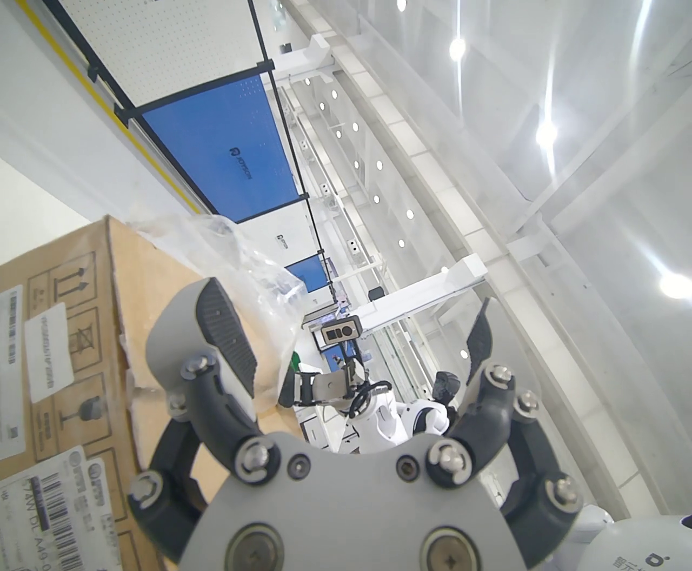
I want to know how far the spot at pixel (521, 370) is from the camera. Roughly 8.5cm.
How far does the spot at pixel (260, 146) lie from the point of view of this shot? That's 234.5cm.
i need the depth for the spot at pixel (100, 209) It's roughly 124.9cm from the lens.
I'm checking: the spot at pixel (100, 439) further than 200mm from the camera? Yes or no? no
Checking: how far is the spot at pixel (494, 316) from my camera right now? 10.5cm or so.
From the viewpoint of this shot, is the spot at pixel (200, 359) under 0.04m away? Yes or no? no
